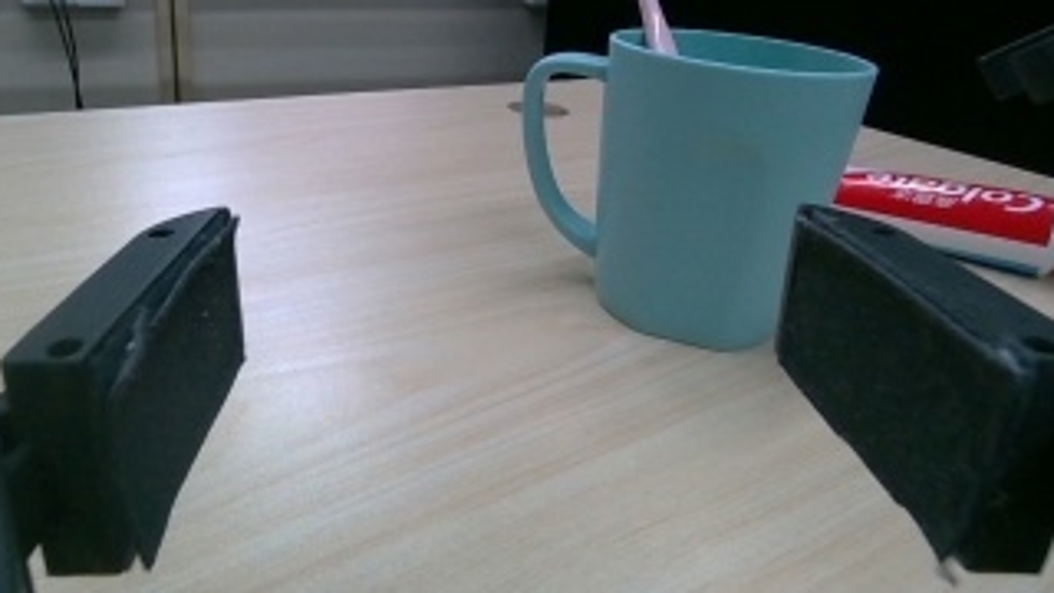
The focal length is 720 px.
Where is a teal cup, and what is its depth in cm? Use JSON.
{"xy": [736, 113], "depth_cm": 21.4}
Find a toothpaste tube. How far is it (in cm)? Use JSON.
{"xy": [1009, 228], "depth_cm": 32.4}
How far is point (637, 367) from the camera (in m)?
0.239
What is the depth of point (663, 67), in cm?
22.1
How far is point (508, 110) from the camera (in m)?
0.556
